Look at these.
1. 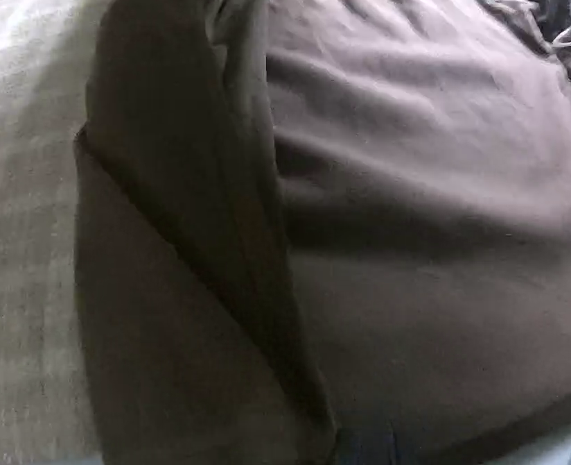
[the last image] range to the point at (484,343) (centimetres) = 15
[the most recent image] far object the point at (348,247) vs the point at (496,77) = point at (496,77)
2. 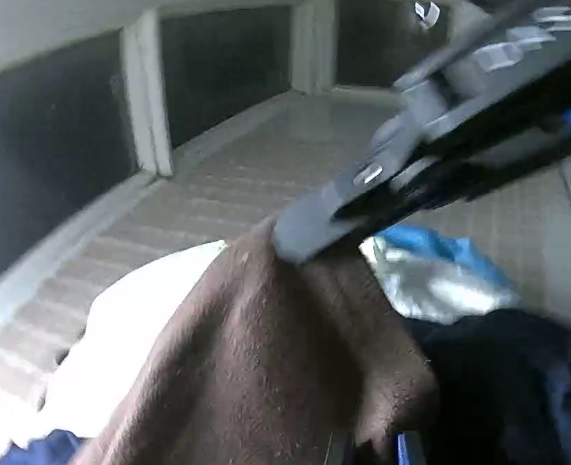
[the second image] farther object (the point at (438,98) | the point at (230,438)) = point at (230,438)
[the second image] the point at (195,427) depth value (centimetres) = 13
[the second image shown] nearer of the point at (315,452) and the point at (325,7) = point at (315,452)
